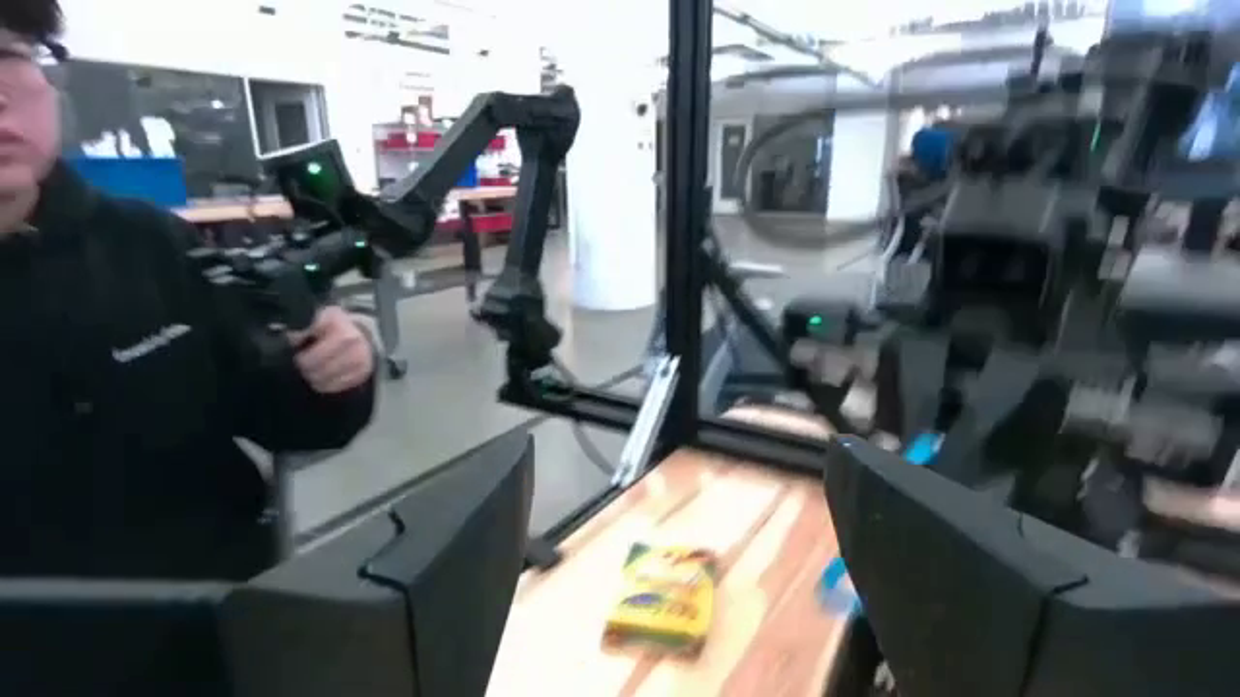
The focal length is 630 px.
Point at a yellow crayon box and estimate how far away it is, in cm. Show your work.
Position in the image: (665, 608)
Opposite edges: (622, 593), (712, 603)
Size in pixels = √((712 − 622)² + (603 − 593)²) = 91 px
True size ≈ 6.7 cm
Depth = focal length × true size ÷ size in pixels = 630 × 6.7 ÷ 91 = 46.4 cm
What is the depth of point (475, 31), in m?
5.071
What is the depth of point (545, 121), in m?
0.735
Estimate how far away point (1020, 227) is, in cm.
25.5
